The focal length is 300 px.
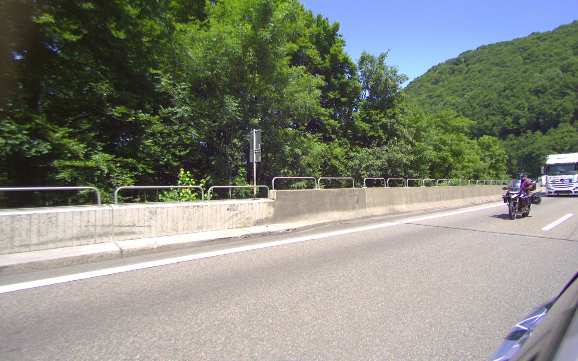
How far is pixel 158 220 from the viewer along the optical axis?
6825 millimetres

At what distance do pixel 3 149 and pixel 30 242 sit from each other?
6.71 metres

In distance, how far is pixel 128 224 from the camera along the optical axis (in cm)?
643

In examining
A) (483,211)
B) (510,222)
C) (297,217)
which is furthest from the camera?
(483,211)

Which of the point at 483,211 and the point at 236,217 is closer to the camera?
the point at 236,217

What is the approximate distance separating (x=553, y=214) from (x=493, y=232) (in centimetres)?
663

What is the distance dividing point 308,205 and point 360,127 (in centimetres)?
1673

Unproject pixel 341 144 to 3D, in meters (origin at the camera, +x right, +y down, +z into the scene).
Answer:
(4.92, -2.77, 26.21)

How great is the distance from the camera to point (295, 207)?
31.5ft

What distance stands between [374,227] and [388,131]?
20.7 m

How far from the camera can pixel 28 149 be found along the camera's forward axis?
925 centimetres

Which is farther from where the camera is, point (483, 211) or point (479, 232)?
point (483, 211)

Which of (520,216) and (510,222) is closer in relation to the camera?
(510,222)

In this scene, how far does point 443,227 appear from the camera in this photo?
961 centimetres

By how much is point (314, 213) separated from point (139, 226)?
5527mm

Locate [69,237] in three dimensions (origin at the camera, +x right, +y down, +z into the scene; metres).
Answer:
(-4.18, 1.13, 5.78)

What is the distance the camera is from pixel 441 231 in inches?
338

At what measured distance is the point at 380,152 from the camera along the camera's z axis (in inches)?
874

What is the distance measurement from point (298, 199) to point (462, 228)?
199 inches

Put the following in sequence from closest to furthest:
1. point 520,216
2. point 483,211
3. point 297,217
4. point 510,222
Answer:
point 297,217, point 510,222, point 520,216, point 483,211

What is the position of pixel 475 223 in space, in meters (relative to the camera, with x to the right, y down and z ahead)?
(6.46, 1.52, 10.14)

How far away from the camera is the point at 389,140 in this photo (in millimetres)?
24384

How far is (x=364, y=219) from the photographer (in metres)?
11.3
